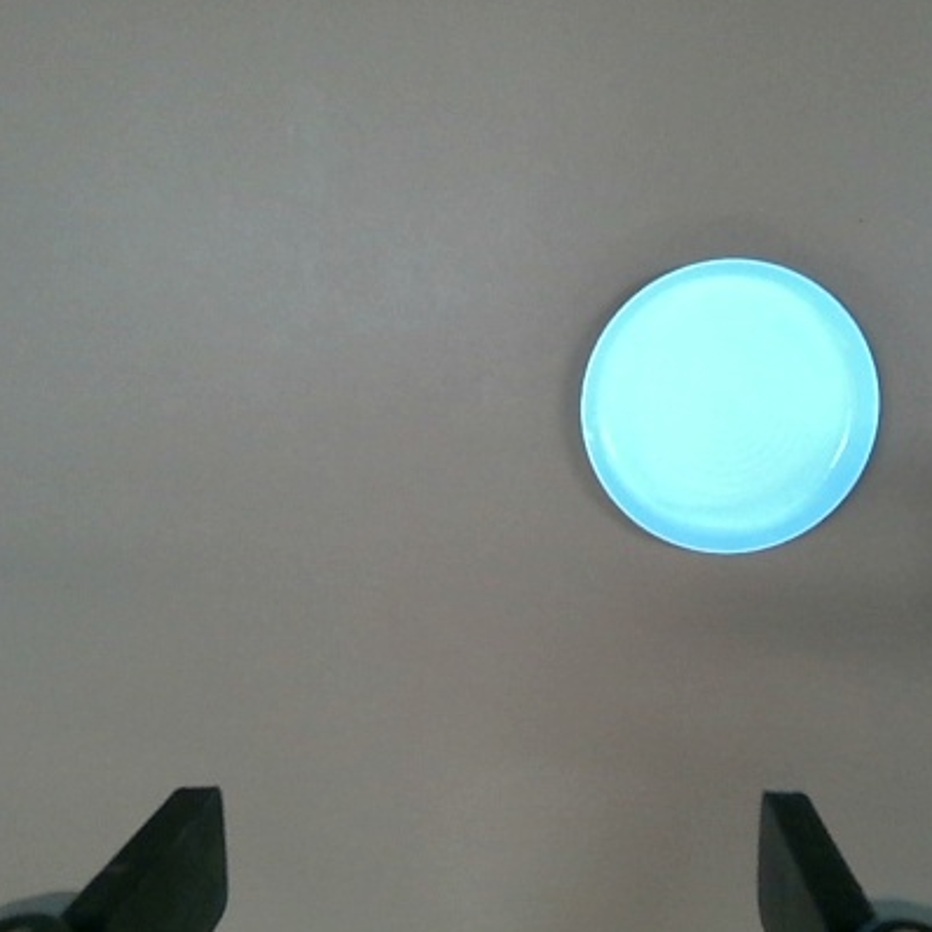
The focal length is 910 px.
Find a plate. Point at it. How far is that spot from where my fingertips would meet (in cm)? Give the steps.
Where the fingertips would meet: at (491, 842), depth ≈ 16.4 cm
Plate: at (731, 382), depth ≈ 58.2 cm
Ahead = object depth - fingertip depth = 58.2 - 16.4 = 41.8 cm
Right of the fingertips ≈ 12.8 cm
Down from the fingertips ≈ -13.7 cm
Total distance = √(ahead² + right² + down²) = √(41.8² + 12.8² + (-13.7)²) = 45.8 cm
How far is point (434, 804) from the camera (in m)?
0.657
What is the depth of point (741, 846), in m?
0.641
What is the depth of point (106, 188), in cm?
60.4
